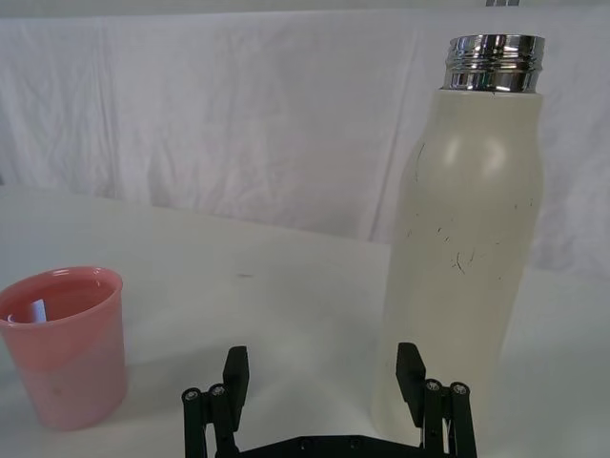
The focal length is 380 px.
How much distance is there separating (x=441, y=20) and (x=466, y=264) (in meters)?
0.44

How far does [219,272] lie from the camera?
1.437 ft

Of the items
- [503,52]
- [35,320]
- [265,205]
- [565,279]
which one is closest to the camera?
[503,52]

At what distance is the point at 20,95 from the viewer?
0.75 meters

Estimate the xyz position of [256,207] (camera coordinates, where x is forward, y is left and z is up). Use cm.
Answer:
(66.1, 9.1, 4.8)

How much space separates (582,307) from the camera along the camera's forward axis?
0.39 metres

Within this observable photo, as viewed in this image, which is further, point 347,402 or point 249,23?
point 249,23

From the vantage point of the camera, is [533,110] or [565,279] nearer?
[533,110]

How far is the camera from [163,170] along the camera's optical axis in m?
0.70

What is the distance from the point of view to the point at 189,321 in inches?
13.61

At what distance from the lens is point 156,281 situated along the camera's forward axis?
0.41 metres

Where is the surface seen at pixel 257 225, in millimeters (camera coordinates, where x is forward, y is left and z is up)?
(592, 80, 15)

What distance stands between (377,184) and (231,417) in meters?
0.48

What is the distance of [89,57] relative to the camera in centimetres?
67.2

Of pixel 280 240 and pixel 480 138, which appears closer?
pixel 480 138

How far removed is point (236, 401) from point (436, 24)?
1.678 feet

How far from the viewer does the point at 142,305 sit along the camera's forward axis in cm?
36.5

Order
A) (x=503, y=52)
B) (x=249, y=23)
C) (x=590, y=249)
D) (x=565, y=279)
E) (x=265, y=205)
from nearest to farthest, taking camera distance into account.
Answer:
(x=503, y=52)
(x=565, y=279)
(x=590, y=249)
(x=249, y=23)
(x=265, y=205)

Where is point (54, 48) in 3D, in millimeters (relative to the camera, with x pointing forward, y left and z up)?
(689, 470, 346)

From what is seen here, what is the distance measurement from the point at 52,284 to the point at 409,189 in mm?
237

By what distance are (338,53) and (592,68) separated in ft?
1.03

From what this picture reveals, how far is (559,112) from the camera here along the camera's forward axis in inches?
18.40

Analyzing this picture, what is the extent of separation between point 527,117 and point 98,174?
79.8cm
